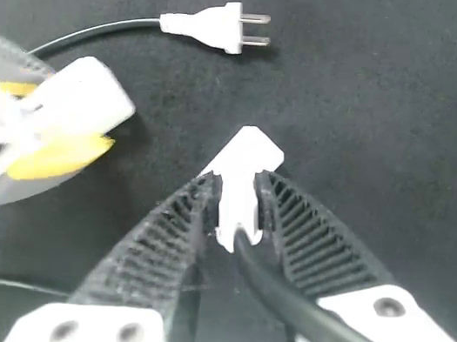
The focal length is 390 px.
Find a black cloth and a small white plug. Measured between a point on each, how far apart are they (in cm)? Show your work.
Black cloth: at (397, 88), depth: about 20.8 cm
Small white plug: at (217, 27), depth: about 19.9 cm
Offset in the image plane: about 9.8 cm
Depth offset = 20.8 - 19.9 = 0.9 cm
Total distance = sqrt(offset in the image plane^2 + depth offset^2) = sqrt(9.8^2 + 0.9^2) = 9.8 cm
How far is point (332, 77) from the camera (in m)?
0.207
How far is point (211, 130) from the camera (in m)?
0.196
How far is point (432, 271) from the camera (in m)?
0.189
